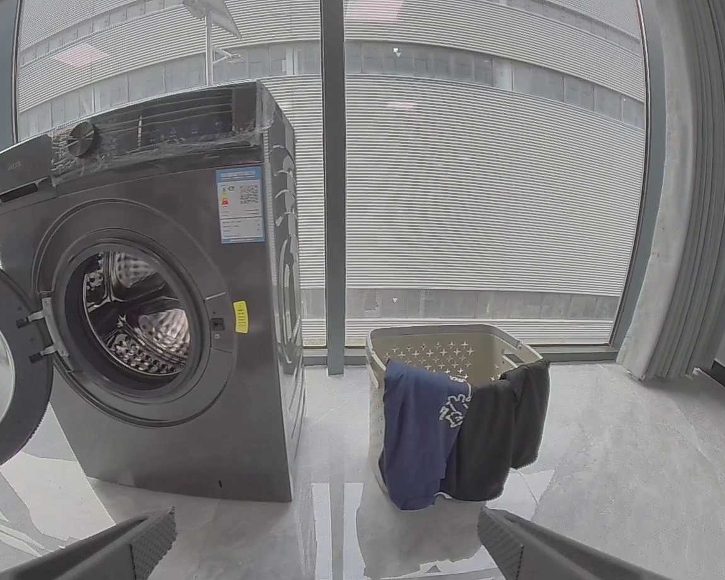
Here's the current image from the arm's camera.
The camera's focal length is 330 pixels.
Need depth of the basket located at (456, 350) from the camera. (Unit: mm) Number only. 877
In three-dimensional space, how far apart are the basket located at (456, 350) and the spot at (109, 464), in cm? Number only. 96.0
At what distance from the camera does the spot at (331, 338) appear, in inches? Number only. 47.9
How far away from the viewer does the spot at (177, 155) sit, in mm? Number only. 424
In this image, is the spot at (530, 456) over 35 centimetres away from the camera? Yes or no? yes
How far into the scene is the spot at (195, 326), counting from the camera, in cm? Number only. 50.9
